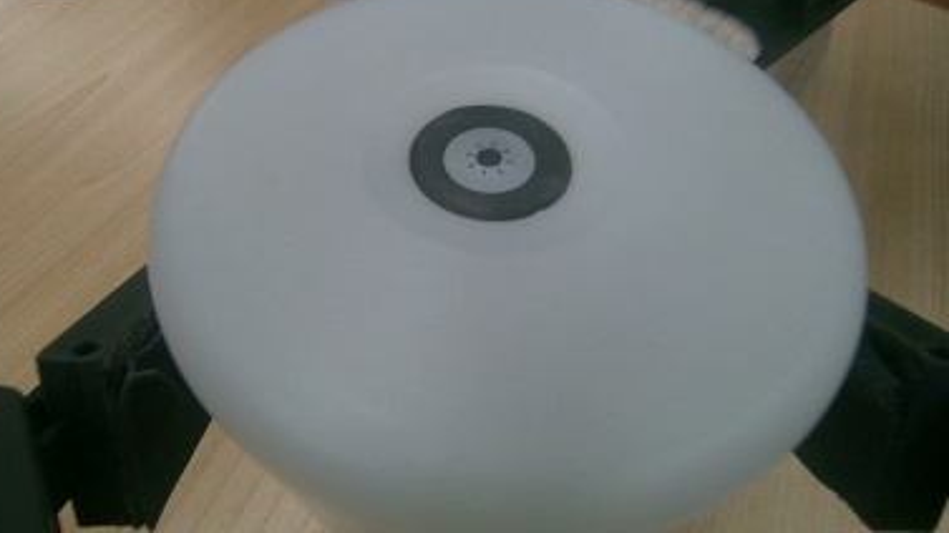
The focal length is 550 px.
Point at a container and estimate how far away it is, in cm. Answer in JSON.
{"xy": [499, 257], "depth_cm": 5.5}
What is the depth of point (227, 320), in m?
0.053
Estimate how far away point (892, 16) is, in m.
0.276
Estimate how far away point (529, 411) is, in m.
0.047
